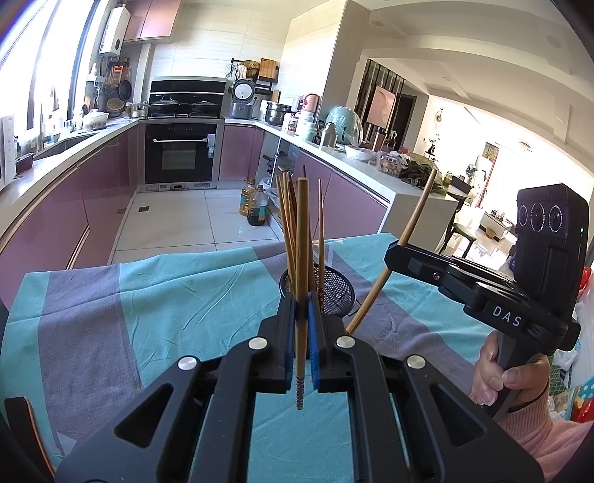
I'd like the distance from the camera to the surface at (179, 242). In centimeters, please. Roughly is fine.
It's 150 centimeters away.

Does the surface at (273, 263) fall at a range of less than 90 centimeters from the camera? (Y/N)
Y

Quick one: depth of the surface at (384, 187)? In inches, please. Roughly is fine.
31 inches, roughly.

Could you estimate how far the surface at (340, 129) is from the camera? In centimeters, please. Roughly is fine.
Close to 158 centimeters.

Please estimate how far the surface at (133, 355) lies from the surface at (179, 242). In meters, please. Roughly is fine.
Looks like 1.48 meters.

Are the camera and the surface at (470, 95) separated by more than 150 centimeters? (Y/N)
Y

